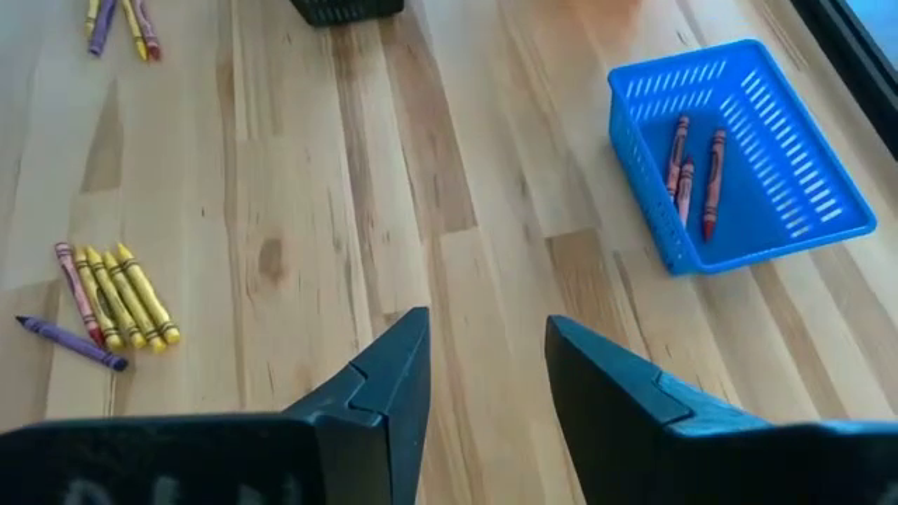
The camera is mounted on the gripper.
With sorted(objs, key=lambda o: -o.x), would the outermost yellow crayon near 129,296 appear before or after a detection at the image's centre column?
after
From the wrist camera's view, which side of the purple crayon near 45,328 faces away from the gripper: left or right?
left
A person stands in front of the camera, facing it. Which of their hands, left or right, is farther from the blue basket near 793,205?
right
Suppose a toy car drives from the purple crayon near 45,328 straight to the photo's left side. Does it have to cross the middle of the photo?
no
